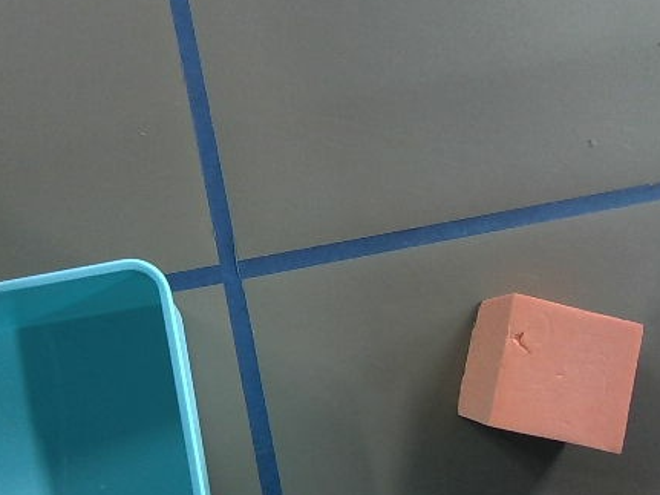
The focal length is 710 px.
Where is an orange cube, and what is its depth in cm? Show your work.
Location: (550, 371)
Edges: (469, 352), (631, 387)
Size in pixels = sqrt((631 - 469)^2 + (387 - 352)^2) = 166 px
Physical size: about 7.7 cm
Depth = focal length * physical size / size in pixels = 710 * 7.7 / 166 = 32.9 cm
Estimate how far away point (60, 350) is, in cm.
35.4
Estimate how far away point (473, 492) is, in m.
0.37
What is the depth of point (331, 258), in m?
0.37
